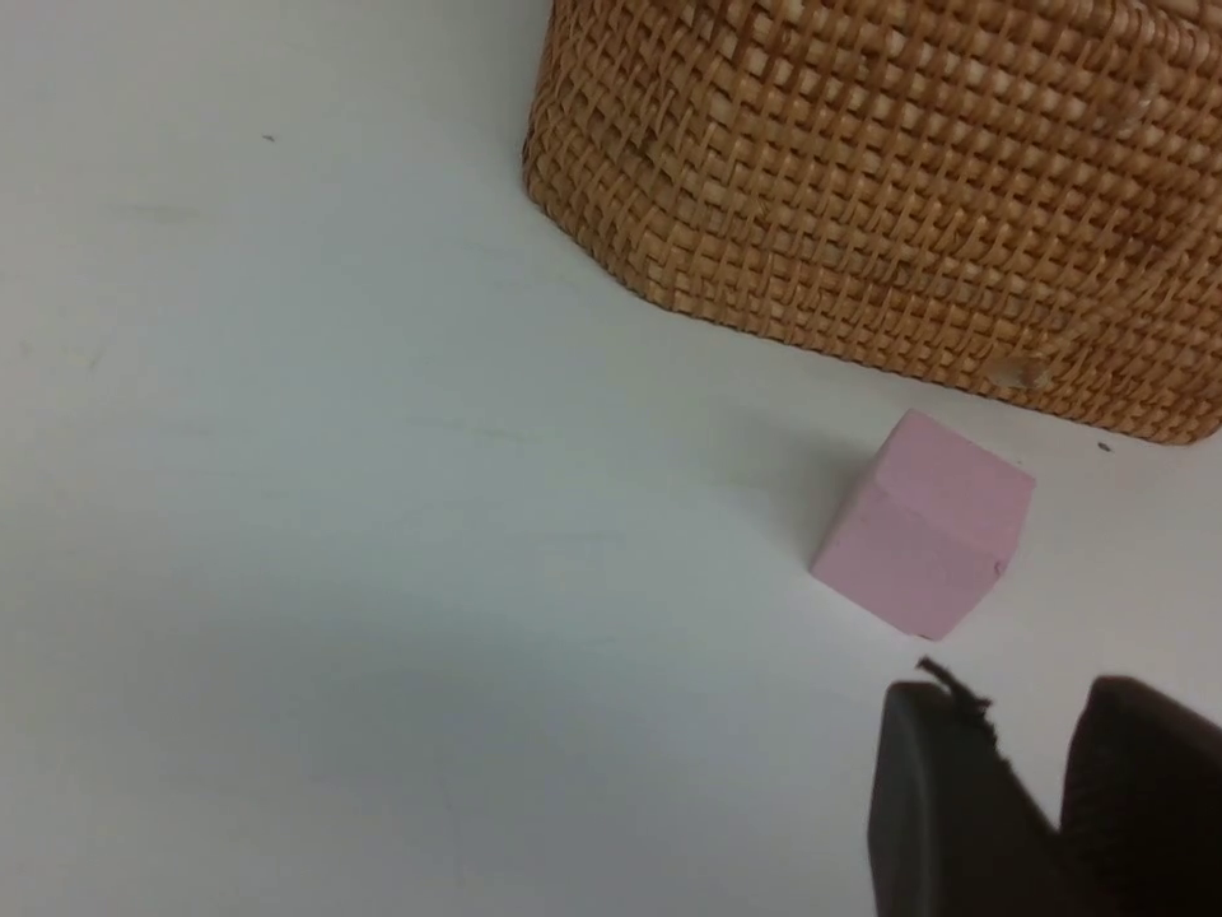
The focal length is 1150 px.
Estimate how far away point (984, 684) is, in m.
0.272
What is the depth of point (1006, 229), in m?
0.308
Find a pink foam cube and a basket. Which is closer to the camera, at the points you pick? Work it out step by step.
Pink foam cube: pixel (929, 524), depth ≈ 25.0 cm
Basket: pixel (959, 192), depth ≈ 30.0 cm
Comparison: 25.0 < 30.0
Closer: pink foam cube
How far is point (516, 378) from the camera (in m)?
0.292
